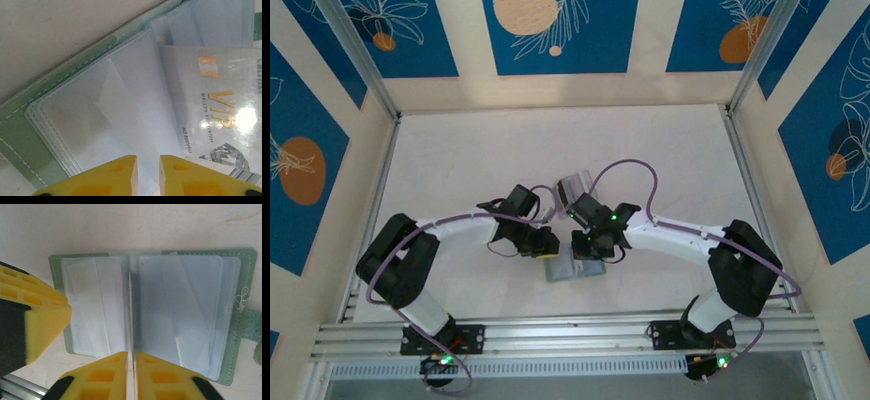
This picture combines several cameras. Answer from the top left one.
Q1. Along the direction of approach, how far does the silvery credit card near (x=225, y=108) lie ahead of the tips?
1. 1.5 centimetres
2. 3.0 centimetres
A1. 2

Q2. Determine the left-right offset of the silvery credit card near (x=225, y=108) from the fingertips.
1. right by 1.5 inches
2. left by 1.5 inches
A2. 1

